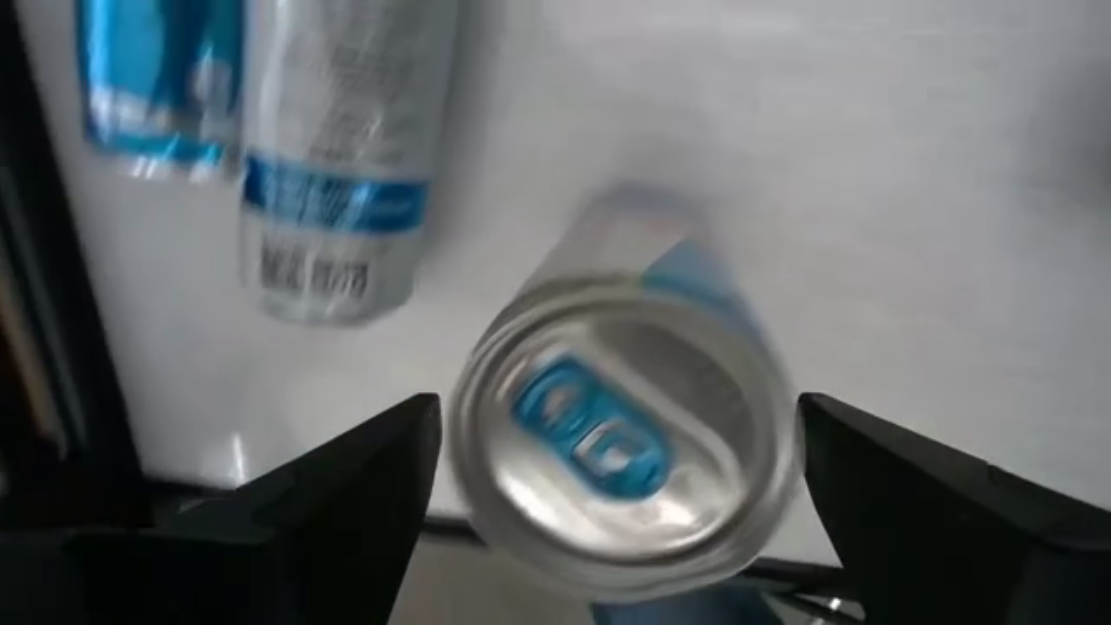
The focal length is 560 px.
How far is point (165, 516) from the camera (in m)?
0.273
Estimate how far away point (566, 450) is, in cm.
8.3
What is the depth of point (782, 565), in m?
0.250
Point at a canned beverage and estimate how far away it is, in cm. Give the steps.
Pixel: (160, 49)
Opposite edges: (84, 90), (238, 90)
Apparent size = 238 - 84 = 154 px
Actual size ≈ 4.5 cm
Depth = focal length · actual size / apparent size = 560 · 4.5 / 154 = 16.4 cm
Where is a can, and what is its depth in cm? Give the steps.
Pixel: (349, 66)
Opposite edges: (247, 156), (433, 164)
Apparent size = √((433 - 247)² + (164 - 156)²) = 186 px
Actual size ≈ 5.2 cm
Depth = focal length · actual size / apparent size = 560 · 5.2 / 186 = 15.7 cm
